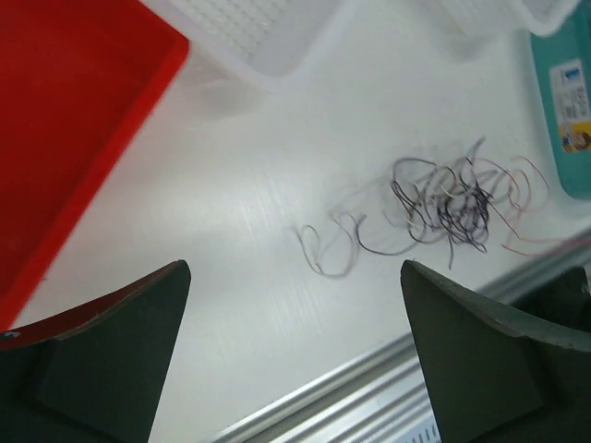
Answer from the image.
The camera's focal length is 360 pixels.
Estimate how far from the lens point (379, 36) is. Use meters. 0.443 meters
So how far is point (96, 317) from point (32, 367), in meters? 0.024 meters
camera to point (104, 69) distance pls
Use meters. 0.325 meters
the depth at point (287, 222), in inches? 15.9 inches
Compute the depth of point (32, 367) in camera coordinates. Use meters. 0.063 meters
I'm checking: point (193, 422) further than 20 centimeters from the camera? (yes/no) Yes
